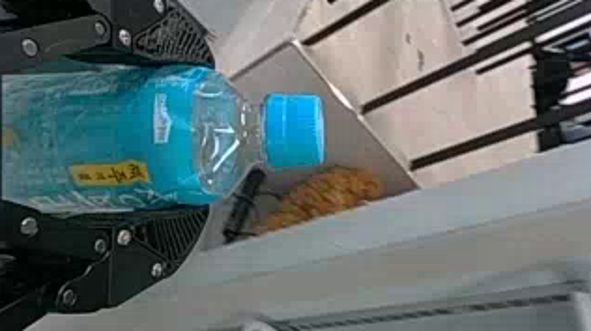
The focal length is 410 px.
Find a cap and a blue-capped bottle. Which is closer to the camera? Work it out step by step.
Cap: at (294, 129), depth ≈ 17.3 cm
Blue-capped bottle: at (135, 139), depth ≈ 14.8 cm
Compare the depths: 14.8 < 17.3
Closer to the camera: blue-capped bottle
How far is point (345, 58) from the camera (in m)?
1.27
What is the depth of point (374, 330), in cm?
35.7
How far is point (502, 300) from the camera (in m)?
0.28
